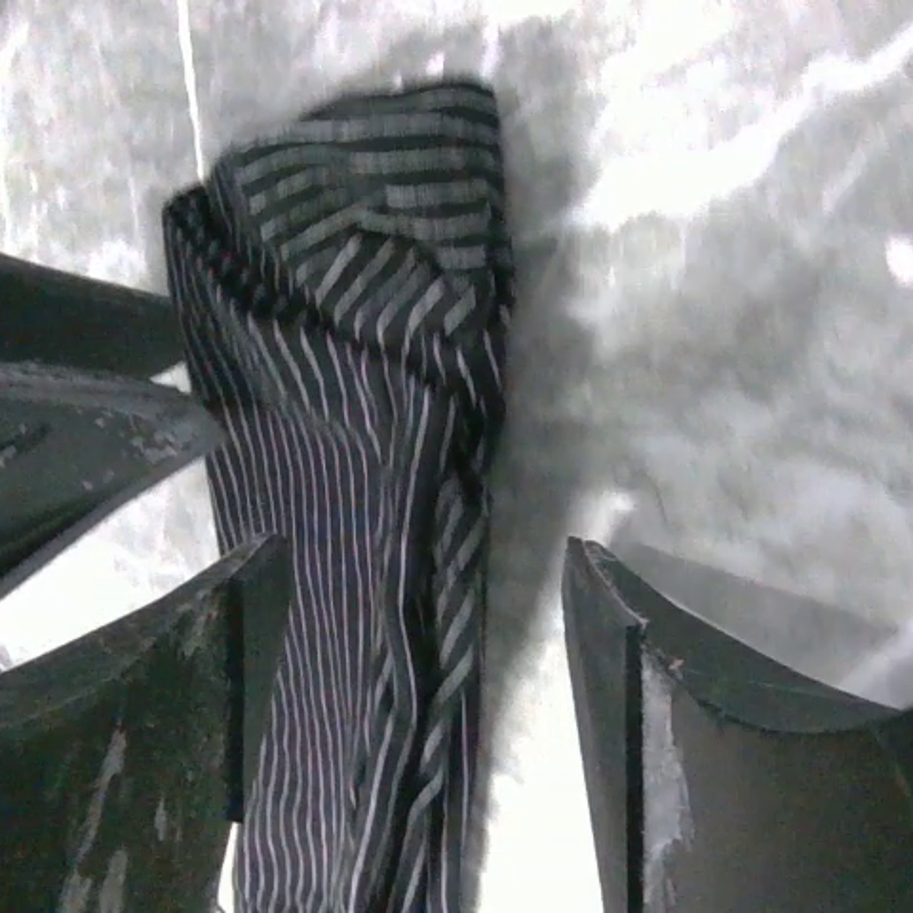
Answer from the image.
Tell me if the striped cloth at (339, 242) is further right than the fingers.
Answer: No
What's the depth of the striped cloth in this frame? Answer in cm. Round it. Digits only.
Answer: 16
